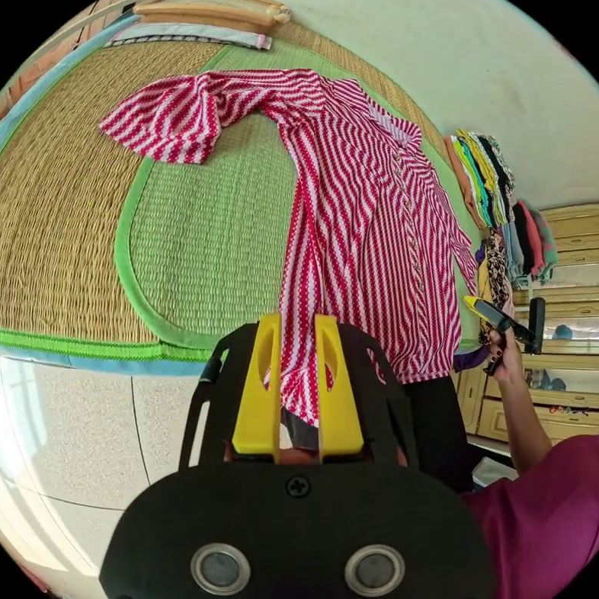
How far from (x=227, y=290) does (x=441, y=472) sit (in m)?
0.47

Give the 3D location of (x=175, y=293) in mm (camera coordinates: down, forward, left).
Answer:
(-7, 165, 105)

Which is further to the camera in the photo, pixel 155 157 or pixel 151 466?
pixel 151 466

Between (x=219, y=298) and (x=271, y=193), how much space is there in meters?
0.13

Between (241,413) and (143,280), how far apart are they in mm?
149

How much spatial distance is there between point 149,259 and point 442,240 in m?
0.57

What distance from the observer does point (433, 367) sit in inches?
14.43

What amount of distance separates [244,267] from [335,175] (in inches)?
7.99

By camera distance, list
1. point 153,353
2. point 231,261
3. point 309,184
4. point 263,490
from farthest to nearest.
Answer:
point 309,184 → point 231,261 → point 153,353 → point 263,490

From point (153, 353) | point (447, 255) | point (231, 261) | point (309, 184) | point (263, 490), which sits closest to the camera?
point (263, 490)

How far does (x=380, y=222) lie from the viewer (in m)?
0.33

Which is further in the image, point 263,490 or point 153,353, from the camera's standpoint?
point 153,353

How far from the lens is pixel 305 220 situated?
0.24 meters

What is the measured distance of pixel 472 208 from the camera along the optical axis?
68.9cm

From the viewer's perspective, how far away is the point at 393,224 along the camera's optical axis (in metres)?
0.35

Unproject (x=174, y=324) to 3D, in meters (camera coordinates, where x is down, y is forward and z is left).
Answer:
(0.018, 0.160, 0.104)

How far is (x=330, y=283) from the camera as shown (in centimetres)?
24.9

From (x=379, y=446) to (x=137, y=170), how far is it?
10.97 inches

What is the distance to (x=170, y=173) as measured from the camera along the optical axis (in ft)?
0.57

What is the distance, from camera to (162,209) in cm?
16.6

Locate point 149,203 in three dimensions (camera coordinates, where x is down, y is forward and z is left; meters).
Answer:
(-0.093, 0.161, 0.137)

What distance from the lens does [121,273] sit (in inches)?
5.60

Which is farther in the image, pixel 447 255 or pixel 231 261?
pixel 447 255
